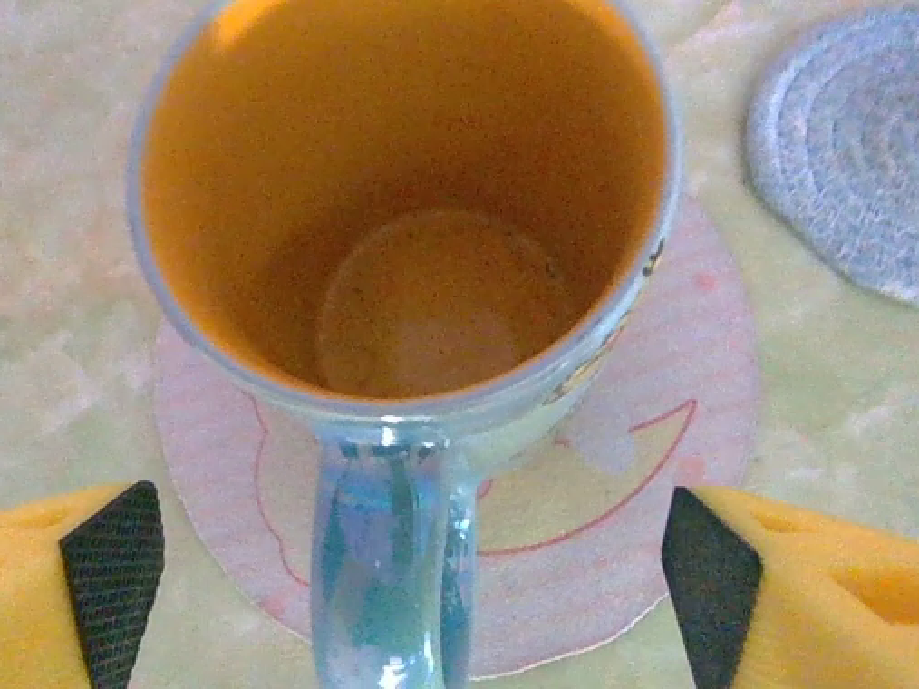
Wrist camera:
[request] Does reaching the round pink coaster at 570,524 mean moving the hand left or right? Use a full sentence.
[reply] To grasp the round pink coaster at 570,524, the jaws have to slide right.
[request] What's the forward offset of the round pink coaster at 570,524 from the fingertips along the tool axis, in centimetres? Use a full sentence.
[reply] The remaining forward travel before the fingers are even with the round pink coaster at 570,524 is 6.2 centimetres.
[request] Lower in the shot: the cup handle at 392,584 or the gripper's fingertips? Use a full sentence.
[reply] In the shot, the cup handle at 392,584 appears lower than the gripper's fingertips.
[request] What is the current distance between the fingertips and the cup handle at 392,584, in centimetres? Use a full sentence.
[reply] The cup handle at 392,584 is located 1.5 centimetres from the end effector's fingertips.
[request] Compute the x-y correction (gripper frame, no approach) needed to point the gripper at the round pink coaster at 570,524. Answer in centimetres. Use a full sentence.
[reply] Aligning the claw with the round pink coaster at 570,524 in the gripper's frame takes 4.2 centimetres to the right and 8.3 centimetres down.
